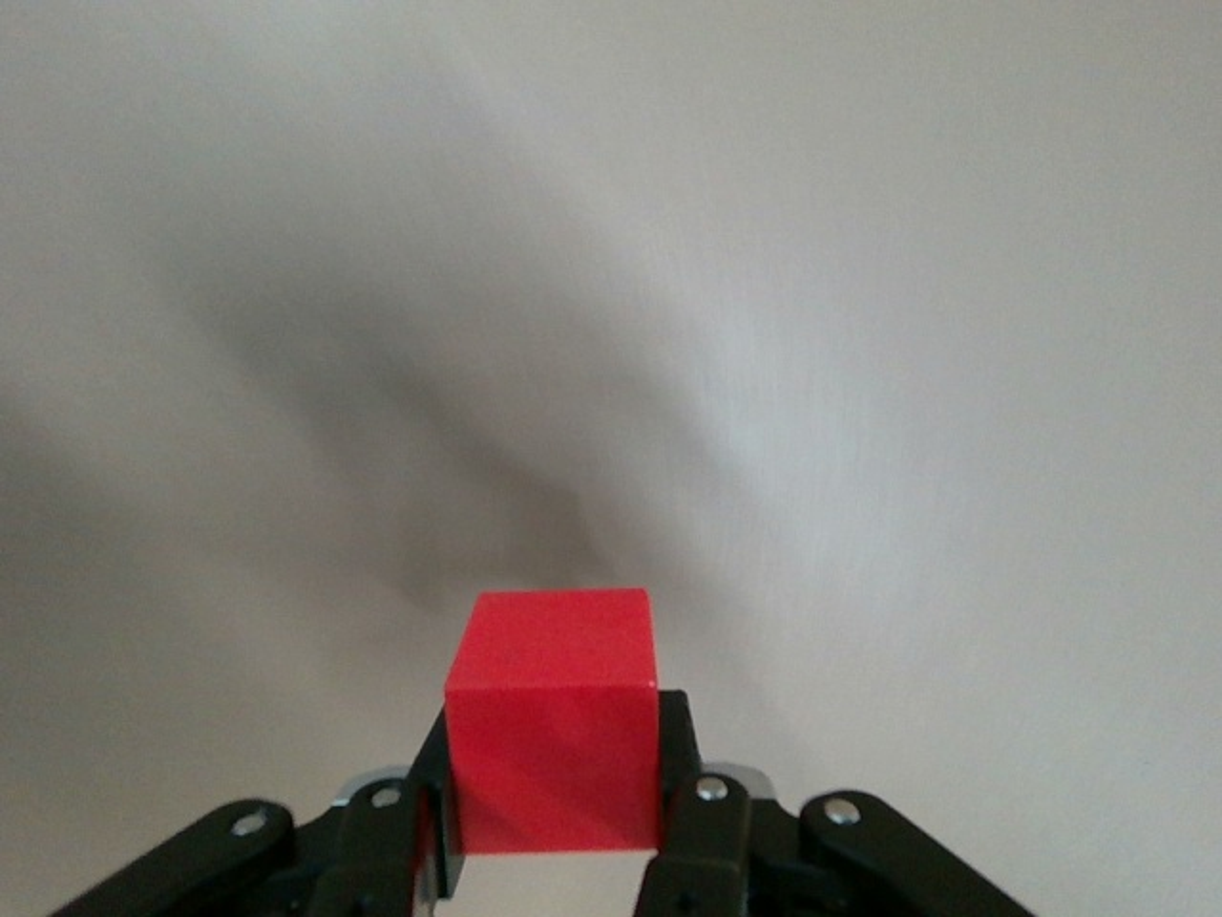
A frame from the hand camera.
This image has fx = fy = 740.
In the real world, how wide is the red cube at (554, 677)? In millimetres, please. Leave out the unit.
34

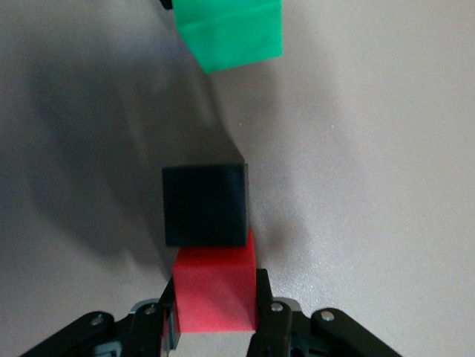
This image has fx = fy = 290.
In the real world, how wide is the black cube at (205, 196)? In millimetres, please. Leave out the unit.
36

